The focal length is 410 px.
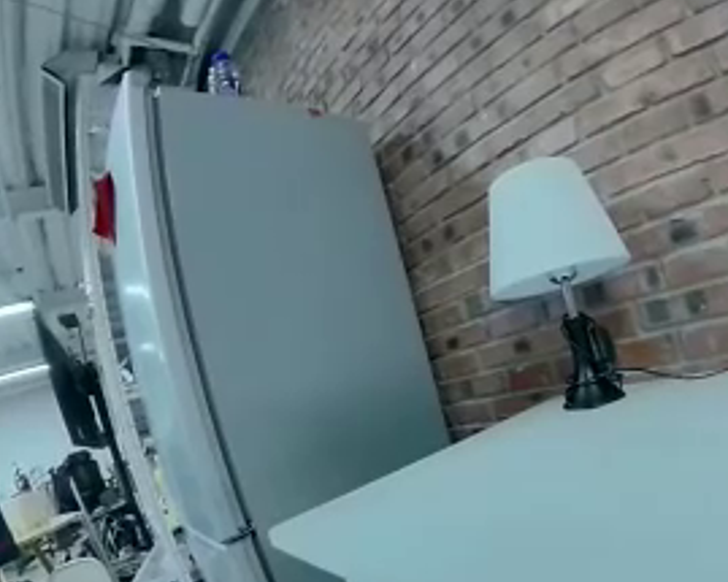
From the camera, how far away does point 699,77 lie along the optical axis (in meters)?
0.501

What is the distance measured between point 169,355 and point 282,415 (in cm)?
21.0

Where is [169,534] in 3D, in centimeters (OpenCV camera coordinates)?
(-56.3, 62.3, 95.7)

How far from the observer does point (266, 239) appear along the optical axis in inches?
31.05

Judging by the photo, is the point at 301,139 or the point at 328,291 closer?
the point at 328,291

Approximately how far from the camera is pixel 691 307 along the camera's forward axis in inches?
20.42

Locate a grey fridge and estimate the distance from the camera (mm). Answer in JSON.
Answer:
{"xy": [255, 345], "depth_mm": 707}

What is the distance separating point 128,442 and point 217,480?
57.9 centimetres

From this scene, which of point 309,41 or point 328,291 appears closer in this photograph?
point 328,291

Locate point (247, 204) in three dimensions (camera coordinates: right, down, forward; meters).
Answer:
(-0.215, -0.164, 0.791)

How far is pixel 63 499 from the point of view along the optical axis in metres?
4.177

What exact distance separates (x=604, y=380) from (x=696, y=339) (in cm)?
17.6

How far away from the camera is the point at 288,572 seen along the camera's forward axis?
580 millimetres

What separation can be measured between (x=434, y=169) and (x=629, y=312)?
0.544 metres

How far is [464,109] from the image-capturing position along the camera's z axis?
0.882m

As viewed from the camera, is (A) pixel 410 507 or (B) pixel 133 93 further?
(B) pixel 133 93

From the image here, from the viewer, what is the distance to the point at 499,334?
0.828 meters

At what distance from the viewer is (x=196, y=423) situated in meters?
0.607
